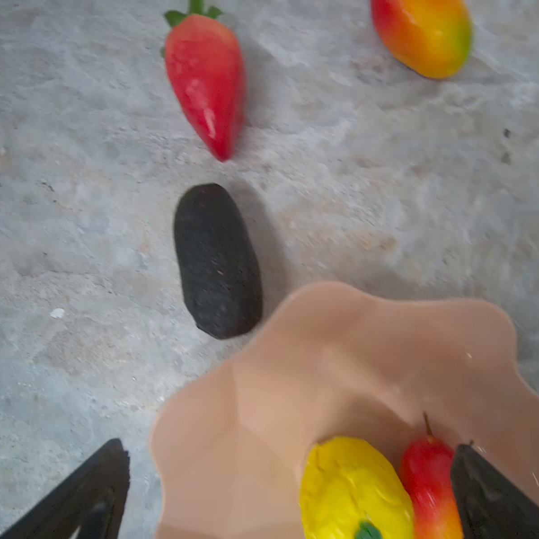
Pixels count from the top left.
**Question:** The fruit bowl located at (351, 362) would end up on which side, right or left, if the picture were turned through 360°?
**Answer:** right

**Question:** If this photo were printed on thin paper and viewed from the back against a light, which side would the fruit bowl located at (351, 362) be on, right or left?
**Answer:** left

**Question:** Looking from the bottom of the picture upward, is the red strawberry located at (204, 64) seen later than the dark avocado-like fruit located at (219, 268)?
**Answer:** yes

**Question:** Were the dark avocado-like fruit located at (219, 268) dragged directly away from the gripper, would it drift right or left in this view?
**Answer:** left

